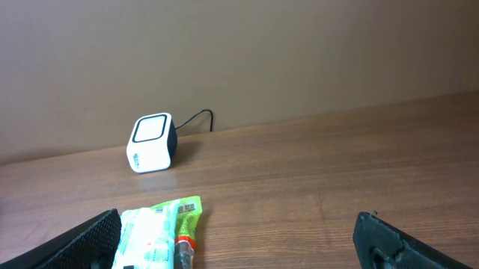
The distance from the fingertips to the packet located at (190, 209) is 27.1 cm.
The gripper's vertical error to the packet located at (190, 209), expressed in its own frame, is 17.2 cm down.
